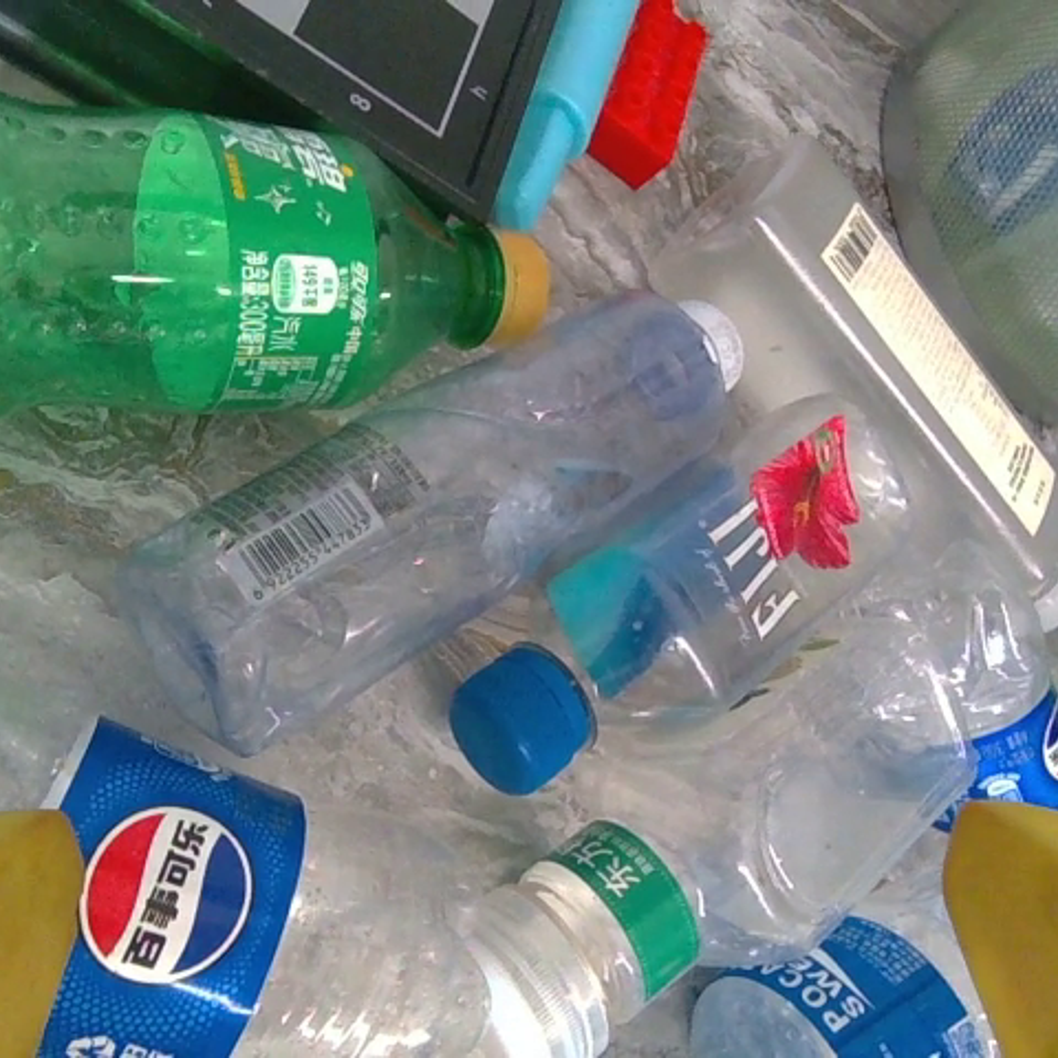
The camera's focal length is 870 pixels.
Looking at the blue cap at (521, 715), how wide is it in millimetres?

31

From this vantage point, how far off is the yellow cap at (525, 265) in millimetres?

219

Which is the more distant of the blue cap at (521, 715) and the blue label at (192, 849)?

blue cap

